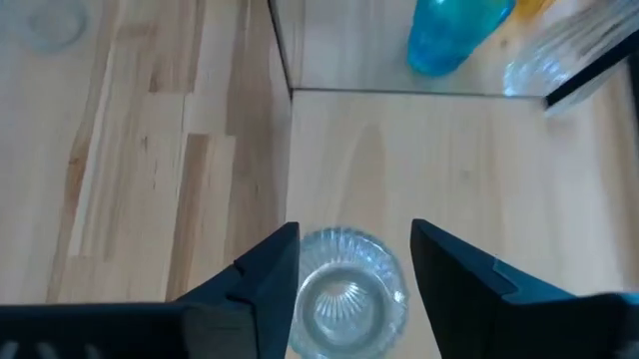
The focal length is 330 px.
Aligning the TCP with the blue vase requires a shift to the right.
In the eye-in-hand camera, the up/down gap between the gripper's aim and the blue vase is 8.0cm up.
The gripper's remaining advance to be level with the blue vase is 16.3cm.
